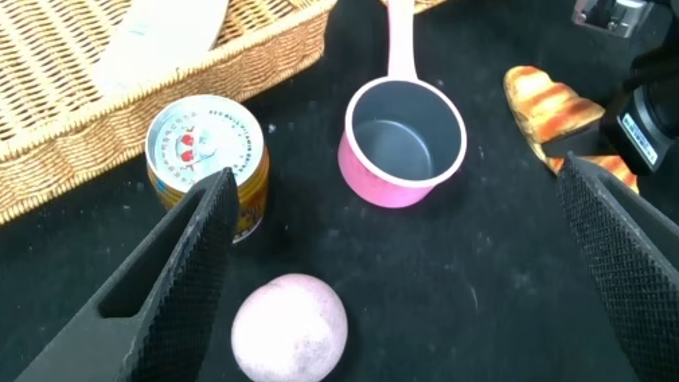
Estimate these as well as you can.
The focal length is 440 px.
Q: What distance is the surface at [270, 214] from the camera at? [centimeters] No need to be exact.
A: 32
